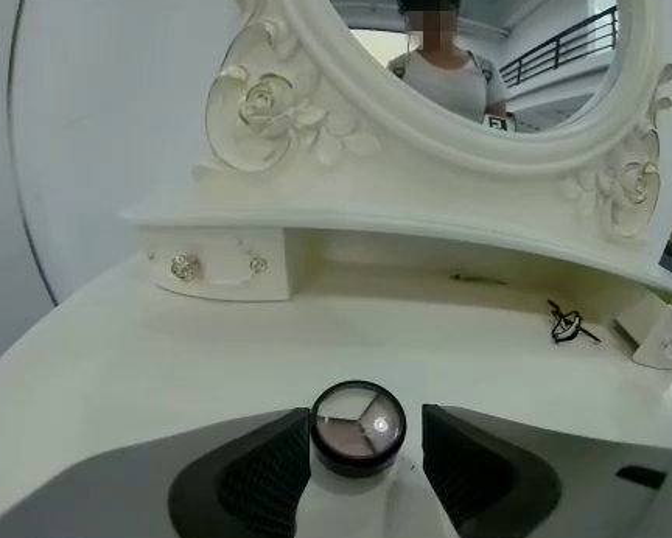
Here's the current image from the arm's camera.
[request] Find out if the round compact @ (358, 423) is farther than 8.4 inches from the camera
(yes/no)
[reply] No
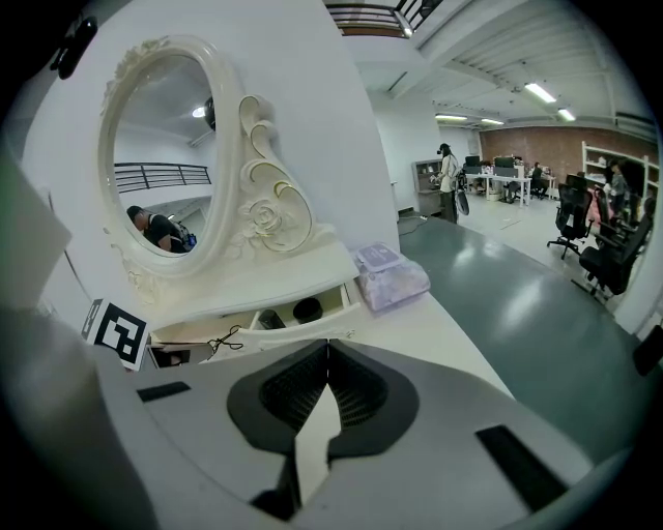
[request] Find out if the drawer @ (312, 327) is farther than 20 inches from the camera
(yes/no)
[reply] No
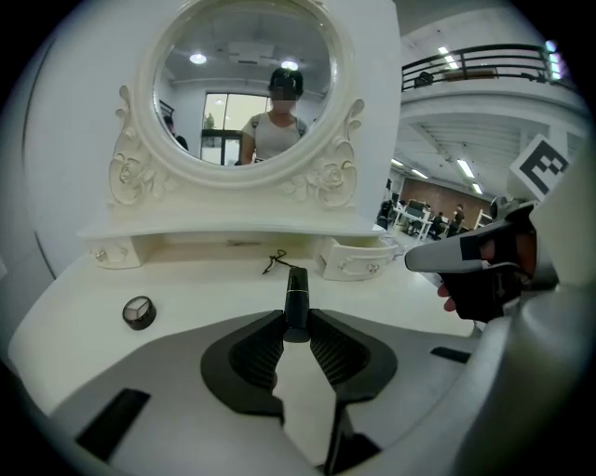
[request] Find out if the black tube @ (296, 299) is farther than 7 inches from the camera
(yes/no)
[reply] No
